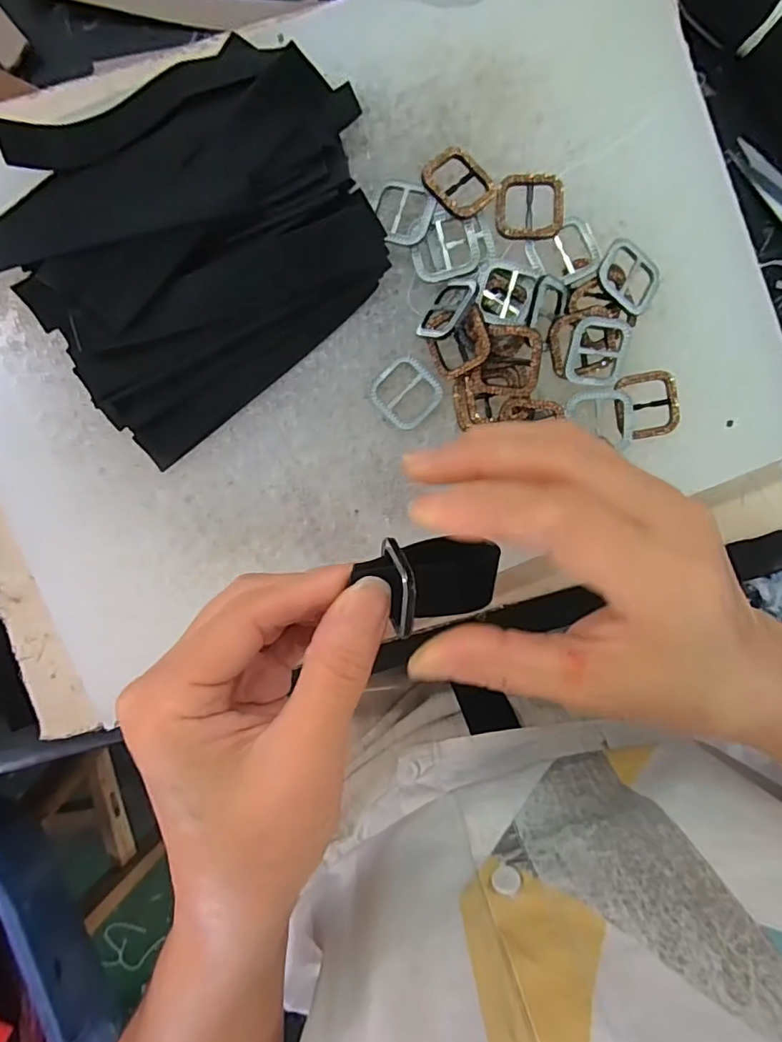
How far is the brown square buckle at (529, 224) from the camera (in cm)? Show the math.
Opposite edges: (494, 207), (564, 207)
Actual size ≈ 3.0 cm
Size in the image = 564 - 494 = 70 px
Focal length ≈ 530 px
Distance from the camera = focal length · actual size / size in the image = 530 · 3.0 / 70 = 22.7 cm
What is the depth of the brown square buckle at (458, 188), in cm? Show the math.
Opposite edges: (434, 158), (483, 210)
Actual size ≈ 3.1 cm
Size in the image = √((483 - 434)² + (210 - 158)²) = 71 px
Distance from the camera = focal length · actual size / size in the image = 530 · 3.1 / 71 = 23.1 cm
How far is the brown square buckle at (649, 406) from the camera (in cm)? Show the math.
Opposite edges: (642, 372), (656, 438)
Actual size ≈ 3.0 cm
Size in the image = √((656 - 642)² + (438 - 372)²) = 67 px
Distance from the camera = focal length · actual size / size in the image = 530 · 3.0 / 67 = 23.7 cm
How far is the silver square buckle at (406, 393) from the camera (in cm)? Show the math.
Opposite edges: (429, 371), (382, 418)
Actual size ≈ 3.0 cm
Size in the image = √((429 - 382)² + (418 - 371)²) = 66 px
Distance from the camera = focal length · actual size / size in the image = 530 · 3.0 / 66 = 24.1 cm
